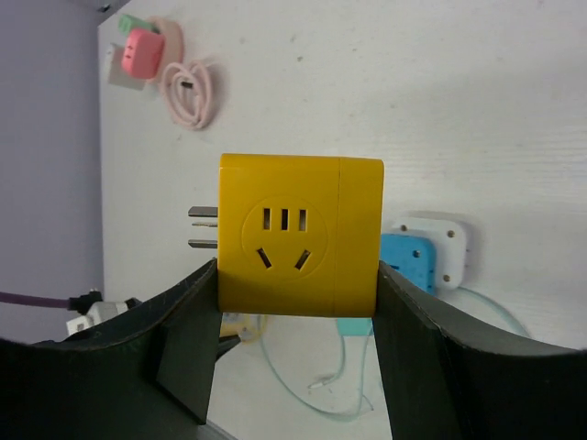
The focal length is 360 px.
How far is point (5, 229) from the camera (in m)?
0.675
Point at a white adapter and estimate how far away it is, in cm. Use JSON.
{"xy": [115, 75], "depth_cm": 52.5}
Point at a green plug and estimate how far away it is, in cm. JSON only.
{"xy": [127, 23], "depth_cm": 50.1}
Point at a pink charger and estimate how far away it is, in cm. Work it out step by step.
Position in the image: (143, 48)
Opposite edges: (137, 77), (148, 31)
Apparent span = √((148 − 137)² + (77 − 31)²) = 47 px
Real span ≈ 6.3 cm
Depth = focal length × real span ÷ apparent span = 360 × 6.3 ÷ 47 = 48.3 cm
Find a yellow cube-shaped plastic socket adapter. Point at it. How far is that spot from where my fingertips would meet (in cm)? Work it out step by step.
Where the fingertips would meet: pixel (297, 269), depth ≈ 14.9 cm
Yellow cube-shaped plastic socket adapter: pixel (300, 217), depth ≈ 12.4 cm
Ahead = object depth − fingertip depth = 12.4 − 14.9 = -2.5 cm
Right of the fingertips ≈ 0.1 cm
Down from the fingertips ≈ -2.1 cm
Total distance = √(ahead² + right² + down²) = √((-2.5)² + 0.1² + (-2.1)²) = 3.3 cm
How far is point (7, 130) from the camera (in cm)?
67.1
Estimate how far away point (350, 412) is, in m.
0.370
